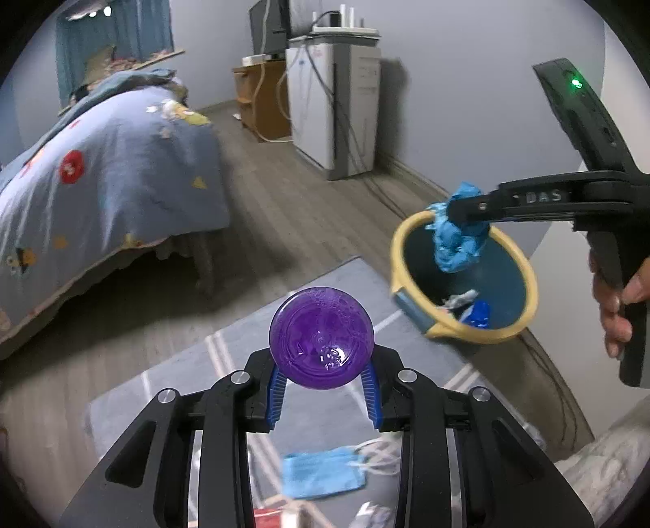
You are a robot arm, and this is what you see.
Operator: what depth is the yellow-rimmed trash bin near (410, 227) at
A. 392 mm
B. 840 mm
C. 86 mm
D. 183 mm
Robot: A
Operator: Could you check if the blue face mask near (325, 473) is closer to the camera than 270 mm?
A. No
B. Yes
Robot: B
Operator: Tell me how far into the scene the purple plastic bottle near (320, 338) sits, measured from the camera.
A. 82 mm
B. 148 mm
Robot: A
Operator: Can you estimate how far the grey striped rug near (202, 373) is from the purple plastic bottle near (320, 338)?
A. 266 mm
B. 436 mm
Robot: A
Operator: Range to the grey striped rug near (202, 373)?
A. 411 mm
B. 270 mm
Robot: B
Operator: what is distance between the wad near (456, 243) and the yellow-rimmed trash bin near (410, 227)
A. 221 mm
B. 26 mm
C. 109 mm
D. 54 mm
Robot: A
